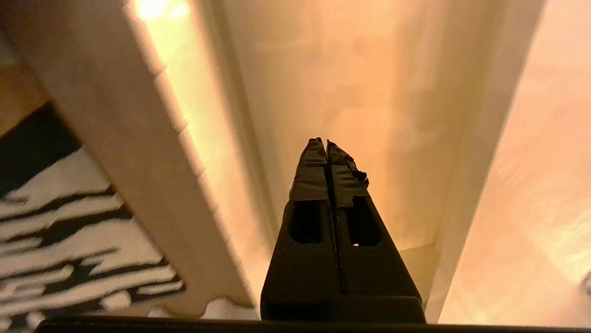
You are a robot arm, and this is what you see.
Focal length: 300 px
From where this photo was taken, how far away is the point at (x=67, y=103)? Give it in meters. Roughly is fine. I'd say 0.50 meters.
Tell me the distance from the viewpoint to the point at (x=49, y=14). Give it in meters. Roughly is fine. The camera is 0.42 meters from the point at (x=49, y=14).
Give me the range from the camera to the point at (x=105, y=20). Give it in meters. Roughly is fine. Roughly 0.44 meters.
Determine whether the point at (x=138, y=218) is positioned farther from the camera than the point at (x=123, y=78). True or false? true
